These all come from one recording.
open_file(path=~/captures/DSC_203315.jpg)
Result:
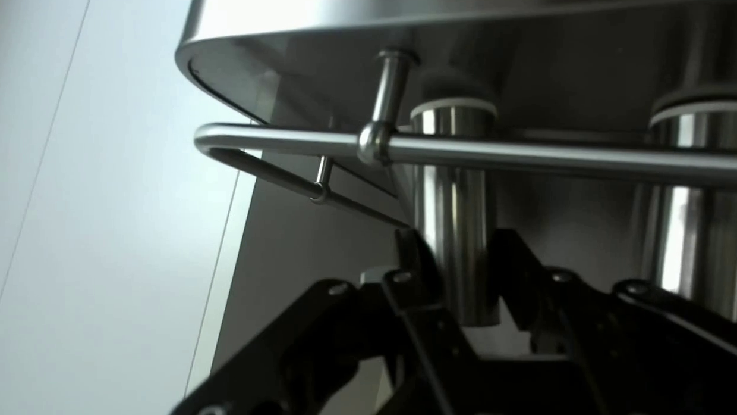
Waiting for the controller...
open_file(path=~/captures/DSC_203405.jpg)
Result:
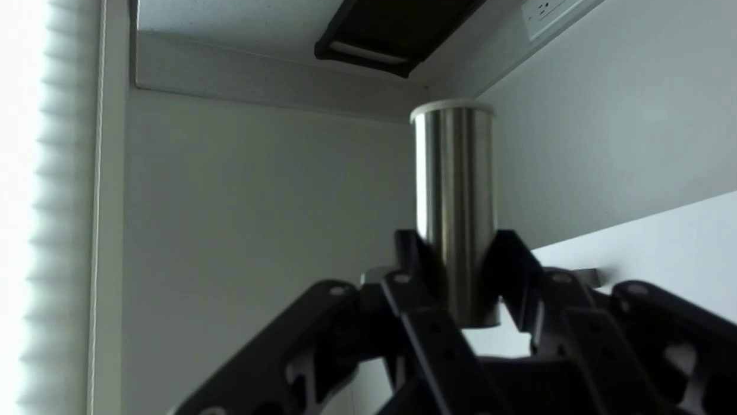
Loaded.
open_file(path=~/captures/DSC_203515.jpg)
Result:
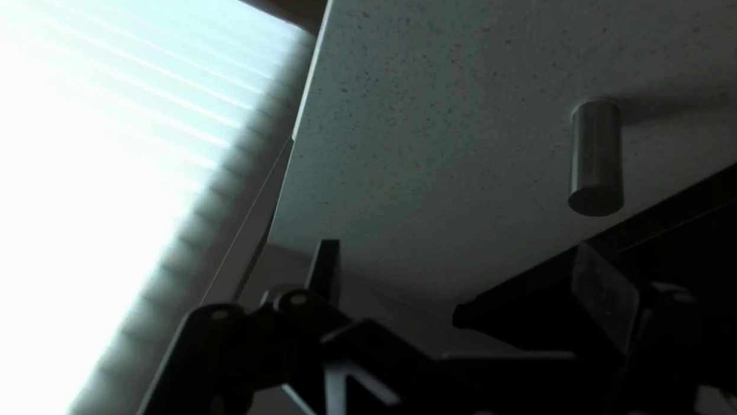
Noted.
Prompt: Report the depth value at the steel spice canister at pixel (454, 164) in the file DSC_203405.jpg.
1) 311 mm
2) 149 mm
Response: 2) 149 mm

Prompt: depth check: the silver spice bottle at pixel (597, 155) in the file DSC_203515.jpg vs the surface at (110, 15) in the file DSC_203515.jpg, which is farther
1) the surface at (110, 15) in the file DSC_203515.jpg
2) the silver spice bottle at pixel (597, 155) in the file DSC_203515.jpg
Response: 1) the surface at (110, 15) in the file DSC_203515.jpg

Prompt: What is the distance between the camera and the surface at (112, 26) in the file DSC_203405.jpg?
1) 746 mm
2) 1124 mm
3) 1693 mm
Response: 1) 746 mm

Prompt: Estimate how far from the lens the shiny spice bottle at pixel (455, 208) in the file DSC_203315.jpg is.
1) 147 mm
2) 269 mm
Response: 1) 147 mm

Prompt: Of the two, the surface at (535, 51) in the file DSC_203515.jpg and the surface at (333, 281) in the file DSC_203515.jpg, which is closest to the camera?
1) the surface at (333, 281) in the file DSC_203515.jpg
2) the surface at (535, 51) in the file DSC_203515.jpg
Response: 1) the surface at (333, 281) in the file DSC_203515.jpg

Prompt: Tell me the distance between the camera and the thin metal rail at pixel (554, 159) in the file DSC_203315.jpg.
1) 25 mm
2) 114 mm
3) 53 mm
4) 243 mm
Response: 2) 114 mm

